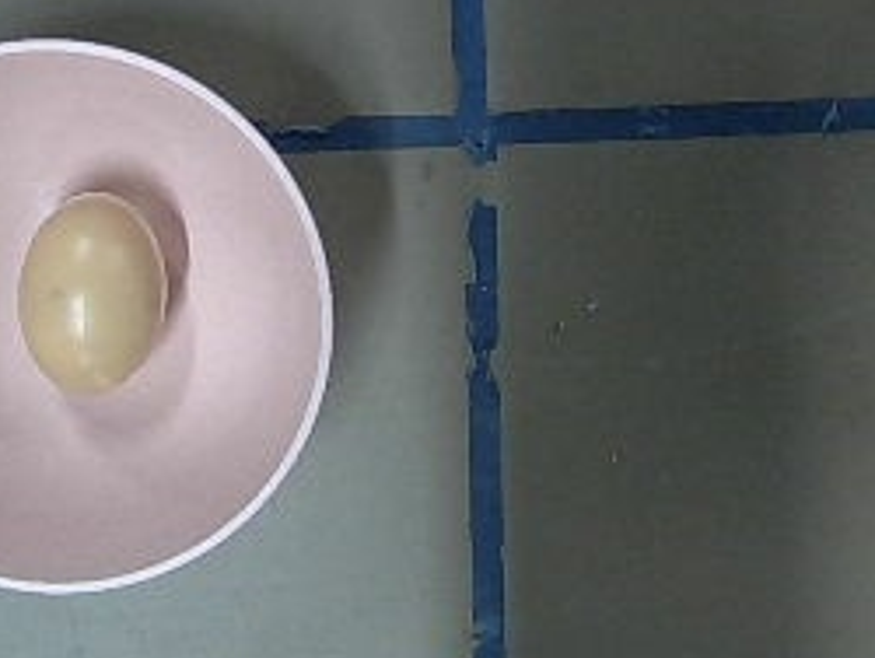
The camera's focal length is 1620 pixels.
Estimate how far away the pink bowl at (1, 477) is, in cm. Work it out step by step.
Physical size ≈ 14.7 cm
Edges: (54, 43), (54, 589)
Size in pixels = 589 - 43 = 546 px
Distance from the camera = focal length * physical size / size in pixels = 1620 * 14.7 / 546 = 43.6 cm
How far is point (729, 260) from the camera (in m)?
0.49
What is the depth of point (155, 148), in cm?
47.6
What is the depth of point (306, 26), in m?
0.48
